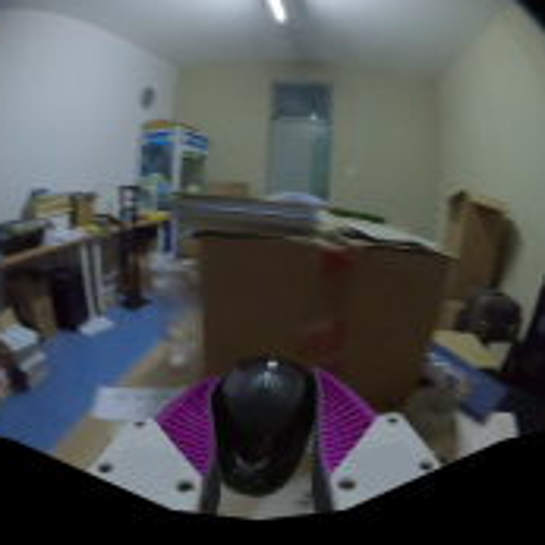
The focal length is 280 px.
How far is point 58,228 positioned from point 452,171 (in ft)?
14.41

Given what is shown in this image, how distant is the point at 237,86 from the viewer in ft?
11.31

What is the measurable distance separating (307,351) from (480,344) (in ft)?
4.36

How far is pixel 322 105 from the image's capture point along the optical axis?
3.32 metres

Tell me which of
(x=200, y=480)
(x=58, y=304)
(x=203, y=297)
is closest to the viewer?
(x=200, y=480)

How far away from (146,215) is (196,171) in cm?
109.3

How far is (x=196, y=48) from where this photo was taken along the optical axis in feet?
9.16

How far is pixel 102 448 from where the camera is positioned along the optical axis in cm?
30.4

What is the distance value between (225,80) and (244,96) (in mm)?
464

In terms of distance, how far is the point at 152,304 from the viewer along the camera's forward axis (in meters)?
2.52

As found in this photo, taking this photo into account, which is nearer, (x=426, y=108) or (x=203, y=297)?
(x=203, y=297)

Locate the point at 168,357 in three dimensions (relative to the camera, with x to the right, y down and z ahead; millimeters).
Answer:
(-235, 195, 577)

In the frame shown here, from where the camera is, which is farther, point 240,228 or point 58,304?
point 58,304

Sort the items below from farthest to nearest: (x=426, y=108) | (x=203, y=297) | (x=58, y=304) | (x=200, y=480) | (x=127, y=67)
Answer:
(x=426, y=108) → (x=127, y=67) → (x=58, y=304) → (x=203, y=297) → (x=200, y=480)

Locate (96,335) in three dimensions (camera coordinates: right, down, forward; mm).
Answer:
(-1386, 504, 1815)

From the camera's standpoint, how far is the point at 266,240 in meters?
0.38

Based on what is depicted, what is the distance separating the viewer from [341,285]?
0.39m

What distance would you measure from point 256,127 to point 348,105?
4.444ft

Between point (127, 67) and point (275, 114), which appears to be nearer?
point (127, 67)

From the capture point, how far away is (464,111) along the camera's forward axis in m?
2.17

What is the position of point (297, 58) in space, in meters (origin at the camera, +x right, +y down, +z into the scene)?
(0.417, -3.136, 3.116)

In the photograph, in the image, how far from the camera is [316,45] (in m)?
2.68

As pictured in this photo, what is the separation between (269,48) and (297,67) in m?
0.55
